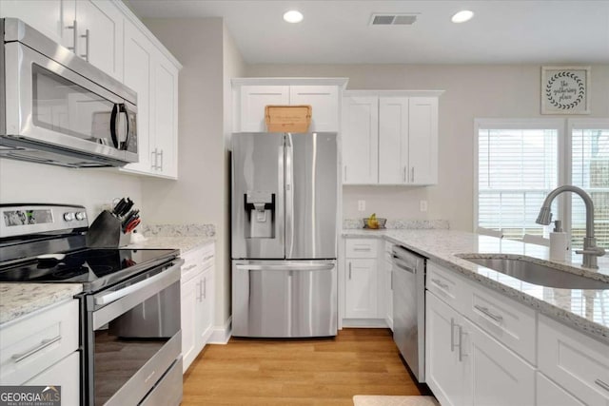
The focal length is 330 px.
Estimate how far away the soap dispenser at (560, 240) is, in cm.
158.6
